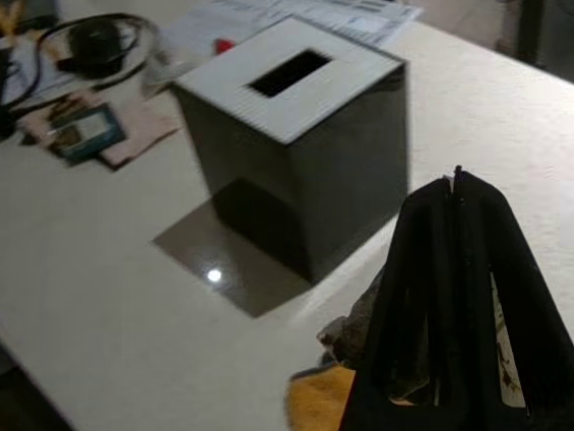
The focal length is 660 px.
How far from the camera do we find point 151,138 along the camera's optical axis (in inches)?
29.81

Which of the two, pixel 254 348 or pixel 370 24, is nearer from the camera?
pixel 254 348

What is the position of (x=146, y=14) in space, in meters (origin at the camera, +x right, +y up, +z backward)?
(-0.198, 0.287, -0.982)

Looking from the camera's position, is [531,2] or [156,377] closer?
[156,377]

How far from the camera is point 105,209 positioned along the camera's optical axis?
0.69 m

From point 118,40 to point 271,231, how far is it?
44.5 cm

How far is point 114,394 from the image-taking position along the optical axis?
529 mm

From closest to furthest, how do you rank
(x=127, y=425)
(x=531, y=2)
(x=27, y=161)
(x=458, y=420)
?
(x=458, y=420), (x=127, y=425), (x=27, y=161), (x=531, y=2)

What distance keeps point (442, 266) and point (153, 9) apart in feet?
3.17

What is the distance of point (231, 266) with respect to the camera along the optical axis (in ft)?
1.99

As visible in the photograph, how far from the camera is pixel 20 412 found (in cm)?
125.4

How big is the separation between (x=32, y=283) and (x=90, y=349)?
0.10m

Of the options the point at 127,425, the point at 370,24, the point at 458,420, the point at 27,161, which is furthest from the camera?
the point at 370,24

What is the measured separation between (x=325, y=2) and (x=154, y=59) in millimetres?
253

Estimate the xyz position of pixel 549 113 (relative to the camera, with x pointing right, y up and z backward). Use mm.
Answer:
(283, 112, -678)

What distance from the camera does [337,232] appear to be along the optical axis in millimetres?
551

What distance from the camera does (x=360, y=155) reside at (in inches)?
20.53

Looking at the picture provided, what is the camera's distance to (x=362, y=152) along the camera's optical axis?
520 millimetres

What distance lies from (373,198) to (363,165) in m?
0.04

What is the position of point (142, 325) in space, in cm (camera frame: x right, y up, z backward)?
(-12.0, -9.3, -57.3)

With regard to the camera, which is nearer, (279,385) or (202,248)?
(279,385)

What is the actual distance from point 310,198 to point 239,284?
0.13 meters

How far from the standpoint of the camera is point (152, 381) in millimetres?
530
